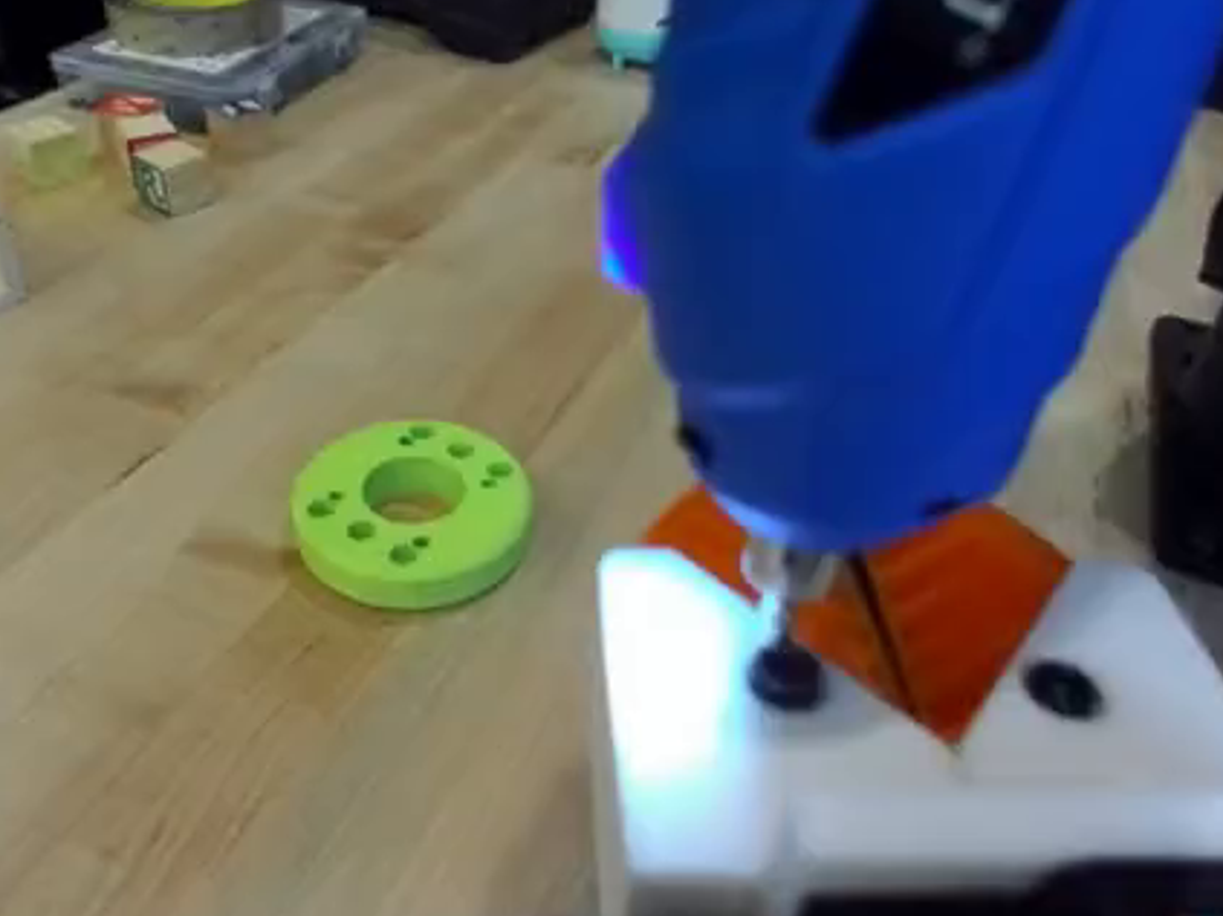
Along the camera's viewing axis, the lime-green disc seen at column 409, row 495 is 41.0 centimeters out.
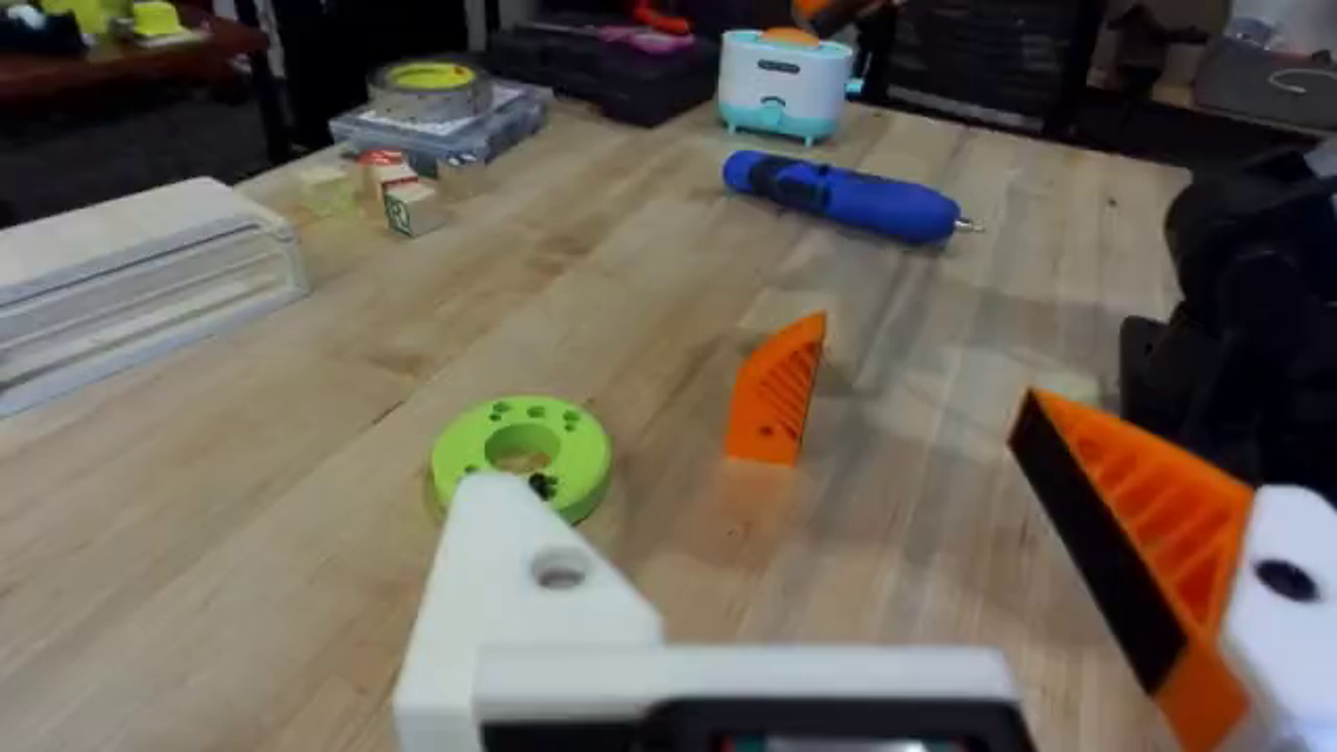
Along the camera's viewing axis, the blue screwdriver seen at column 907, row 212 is 61.4 centimeters out.
